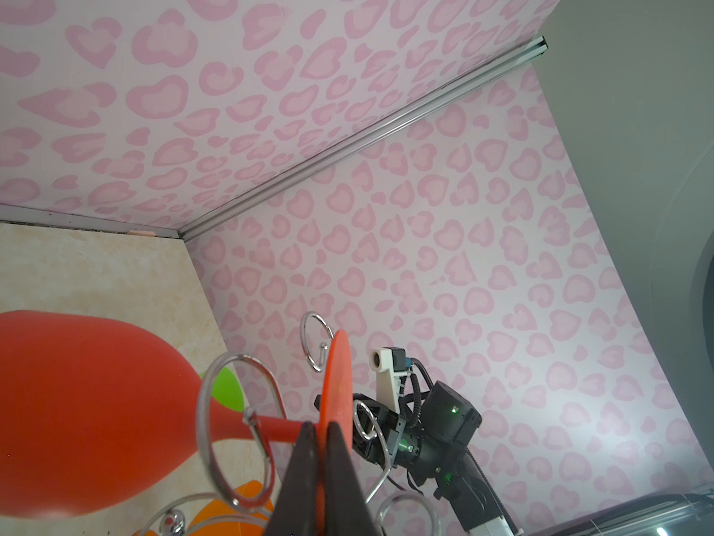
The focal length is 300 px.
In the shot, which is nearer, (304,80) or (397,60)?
(304,80)

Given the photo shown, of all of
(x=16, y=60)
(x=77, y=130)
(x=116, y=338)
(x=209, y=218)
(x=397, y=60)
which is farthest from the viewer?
(x=209, y=218)

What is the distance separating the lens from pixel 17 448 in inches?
3.54

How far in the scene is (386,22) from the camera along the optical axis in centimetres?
43.9

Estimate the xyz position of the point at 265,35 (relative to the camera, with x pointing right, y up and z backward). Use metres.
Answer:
(-0.109, 0.255, -0.341)

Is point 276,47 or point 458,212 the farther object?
point 458,212

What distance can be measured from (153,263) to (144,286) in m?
0.07

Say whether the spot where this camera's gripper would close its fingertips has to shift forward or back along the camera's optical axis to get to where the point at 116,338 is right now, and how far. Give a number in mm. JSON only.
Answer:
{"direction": "forward", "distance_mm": 30}

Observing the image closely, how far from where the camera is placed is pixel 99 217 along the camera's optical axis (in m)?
0.49

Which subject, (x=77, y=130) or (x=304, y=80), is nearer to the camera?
(x=77, y=130)

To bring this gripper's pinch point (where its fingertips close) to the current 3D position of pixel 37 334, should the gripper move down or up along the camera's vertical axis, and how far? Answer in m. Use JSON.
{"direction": "up", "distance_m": 0.024}

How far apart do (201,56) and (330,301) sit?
568mm

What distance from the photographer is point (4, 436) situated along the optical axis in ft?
0.29

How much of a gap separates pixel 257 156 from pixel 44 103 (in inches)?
13.92

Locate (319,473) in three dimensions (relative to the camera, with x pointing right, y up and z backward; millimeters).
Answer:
(-10, -48, -74)

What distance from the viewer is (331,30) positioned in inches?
15.52

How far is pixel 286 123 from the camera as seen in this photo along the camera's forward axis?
21.21 inches

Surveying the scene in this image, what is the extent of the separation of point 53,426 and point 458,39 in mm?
729

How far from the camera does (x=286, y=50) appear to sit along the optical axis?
0.38m

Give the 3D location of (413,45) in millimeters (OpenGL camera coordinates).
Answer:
(93, 354, -528)

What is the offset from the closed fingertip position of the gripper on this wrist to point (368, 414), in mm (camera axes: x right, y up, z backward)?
(27, -134, -317)

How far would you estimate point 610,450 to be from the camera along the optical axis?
2.637 feet

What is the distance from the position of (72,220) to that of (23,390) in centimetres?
48.3

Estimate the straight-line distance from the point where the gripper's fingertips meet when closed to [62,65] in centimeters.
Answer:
37.2

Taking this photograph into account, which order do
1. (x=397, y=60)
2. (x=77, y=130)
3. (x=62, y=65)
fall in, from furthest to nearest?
1. (x=397, y=60)
2. (x=77, y=130)
3. (x=62, y=65)

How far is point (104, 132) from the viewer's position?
13.03 inches

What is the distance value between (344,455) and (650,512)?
106.8 cm
